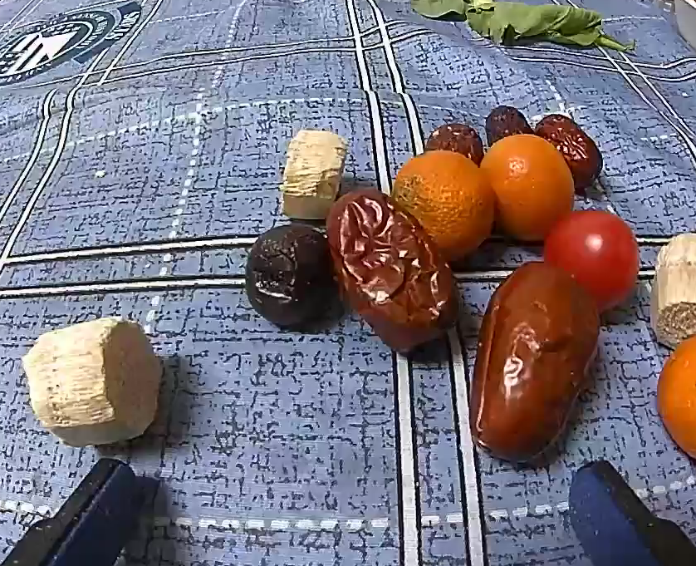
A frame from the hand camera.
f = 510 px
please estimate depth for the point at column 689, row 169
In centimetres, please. 18.7 cm
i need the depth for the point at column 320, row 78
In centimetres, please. 22.1 cm
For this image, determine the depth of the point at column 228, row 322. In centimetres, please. 13.9 cm
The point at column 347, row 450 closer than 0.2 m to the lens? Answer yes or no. Yes
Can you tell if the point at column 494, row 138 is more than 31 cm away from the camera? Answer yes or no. No
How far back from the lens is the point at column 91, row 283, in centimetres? 14.9 cm
